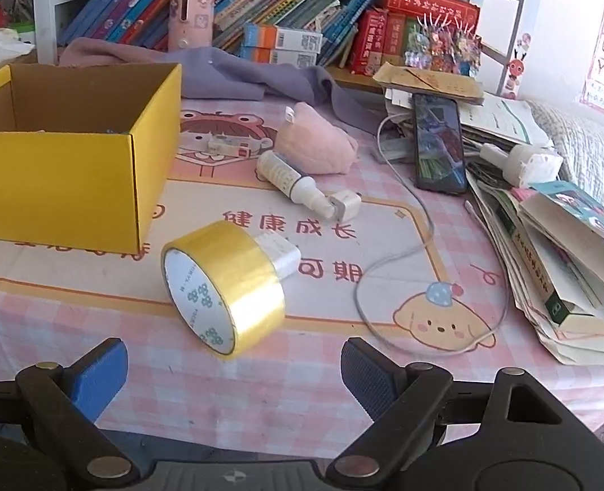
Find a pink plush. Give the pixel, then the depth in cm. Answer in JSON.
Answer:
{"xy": [314, 139], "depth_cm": 47.3}

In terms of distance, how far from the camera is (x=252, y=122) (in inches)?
24.36

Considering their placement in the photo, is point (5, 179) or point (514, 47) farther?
point (514, 47)

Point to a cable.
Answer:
(398, 256)

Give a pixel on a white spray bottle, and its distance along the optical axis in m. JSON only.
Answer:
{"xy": [292, 181], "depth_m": 0.446}

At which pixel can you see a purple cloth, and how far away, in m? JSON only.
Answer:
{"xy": [224, 77], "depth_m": 0.663}

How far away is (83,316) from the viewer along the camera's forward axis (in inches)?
11.36

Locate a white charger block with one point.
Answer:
(280, 258)

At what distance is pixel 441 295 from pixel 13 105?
558mm

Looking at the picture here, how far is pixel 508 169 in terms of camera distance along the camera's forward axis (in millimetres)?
503

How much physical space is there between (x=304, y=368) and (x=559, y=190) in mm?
357

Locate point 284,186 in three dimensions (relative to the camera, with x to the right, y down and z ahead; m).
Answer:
(-0.019, -0.064, 0.454)

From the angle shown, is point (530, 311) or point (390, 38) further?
point (390, 38)

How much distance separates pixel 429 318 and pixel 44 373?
0.334 metres

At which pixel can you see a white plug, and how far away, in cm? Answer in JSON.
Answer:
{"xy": [344, 204], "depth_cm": 43.2}

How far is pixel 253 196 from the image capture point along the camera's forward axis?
0.458 m

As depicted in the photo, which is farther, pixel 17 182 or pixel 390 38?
pixel 390 38

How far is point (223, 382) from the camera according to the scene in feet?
1.016

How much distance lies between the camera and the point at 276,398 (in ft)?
1.065

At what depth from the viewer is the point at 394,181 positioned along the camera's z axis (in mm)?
550

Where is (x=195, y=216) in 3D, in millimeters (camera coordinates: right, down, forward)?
(-106, -29, 412)

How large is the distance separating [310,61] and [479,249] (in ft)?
1.620

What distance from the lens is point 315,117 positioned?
0.481m
